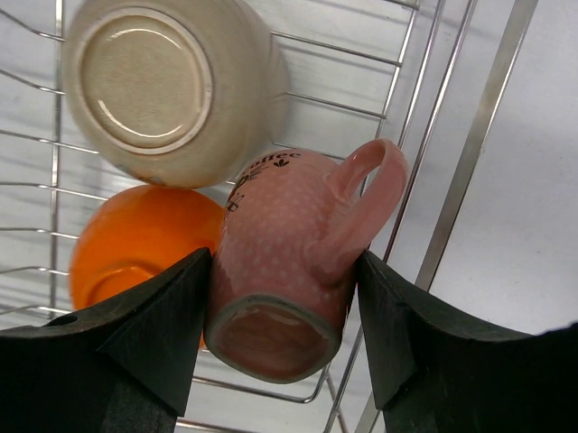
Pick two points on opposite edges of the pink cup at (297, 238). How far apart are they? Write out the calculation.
Physical span ~ 9.2 cm
Edges: (243, 371), (330, 159)
Span in the image = sqrt((330 - 243)**2 + (371 - 159)**2) = 229 px
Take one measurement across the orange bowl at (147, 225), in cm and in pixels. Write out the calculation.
Physical span ~ 8.8 cm
Edges: (70, 264), (213, 202)
Span in the image = sqrt((213 - 70)**2 + (264 - 202)**2) = 156 px
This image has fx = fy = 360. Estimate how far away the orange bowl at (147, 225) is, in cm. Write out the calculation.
Depth = focal length * physical span / span in the image = 360 * 8.8 / 156 = 20.3 cm
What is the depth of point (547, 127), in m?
0.24
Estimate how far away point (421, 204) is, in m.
0.25
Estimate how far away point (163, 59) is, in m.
0.14
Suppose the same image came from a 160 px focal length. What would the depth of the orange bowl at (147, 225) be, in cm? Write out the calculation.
Depth = focal length * physical span / span in the image = 160 * 8.8 / 156 = 9.0 cm
